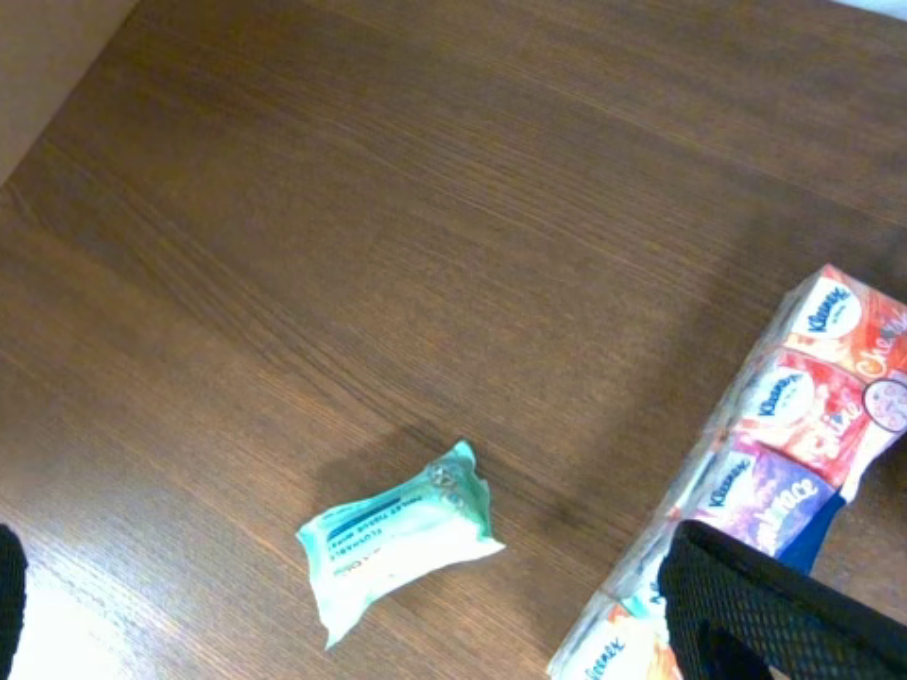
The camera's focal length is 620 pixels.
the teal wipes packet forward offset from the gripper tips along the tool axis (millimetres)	190
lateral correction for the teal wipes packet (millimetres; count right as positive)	13
